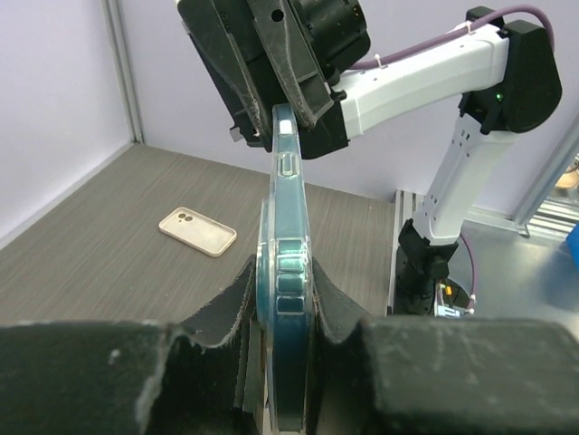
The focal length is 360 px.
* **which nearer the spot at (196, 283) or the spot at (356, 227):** The spot at (196, 283)
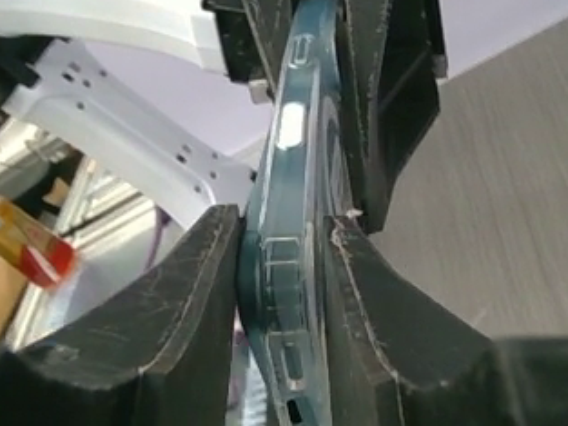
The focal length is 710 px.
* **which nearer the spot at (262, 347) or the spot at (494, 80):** The spot at (262, 347)
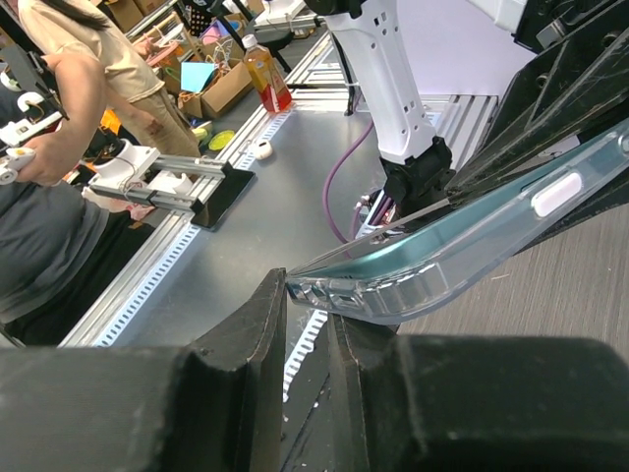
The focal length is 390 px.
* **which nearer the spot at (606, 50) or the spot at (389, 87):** The spot at (606, 50)
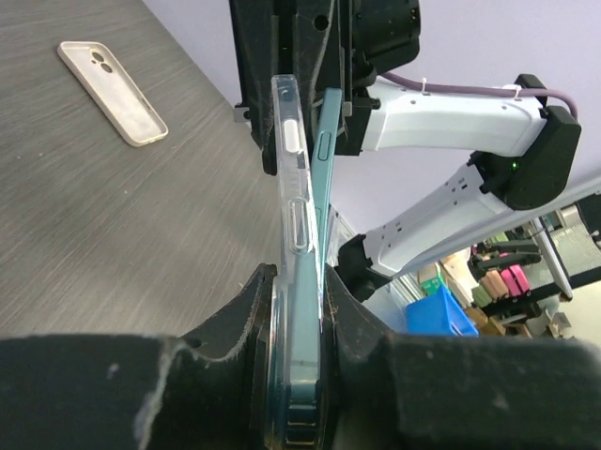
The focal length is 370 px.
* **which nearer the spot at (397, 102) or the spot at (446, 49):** The spot at (397, 102)
